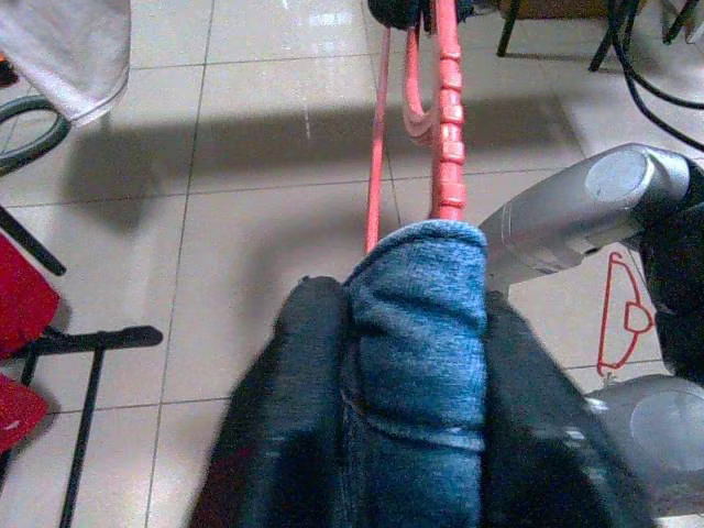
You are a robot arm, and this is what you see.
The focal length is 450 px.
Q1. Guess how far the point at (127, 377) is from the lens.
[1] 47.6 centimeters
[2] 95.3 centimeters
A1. [2]

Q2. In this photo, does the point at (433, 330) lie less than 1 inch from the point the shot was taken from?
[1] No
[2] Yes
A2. [1]

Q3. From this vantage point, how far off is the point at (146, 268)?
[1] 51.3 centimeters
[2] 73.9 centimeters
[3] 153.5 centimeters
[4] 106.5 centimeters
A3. [4]

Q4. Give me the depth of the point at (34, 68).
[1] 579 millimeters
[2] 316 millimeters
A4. [1]

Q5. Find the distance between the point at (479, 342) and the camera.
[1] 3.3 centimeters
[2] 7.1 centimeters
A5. [2]

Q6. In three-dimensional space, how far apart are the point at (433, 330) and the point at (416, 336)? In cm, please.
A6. 0.3 centimeters

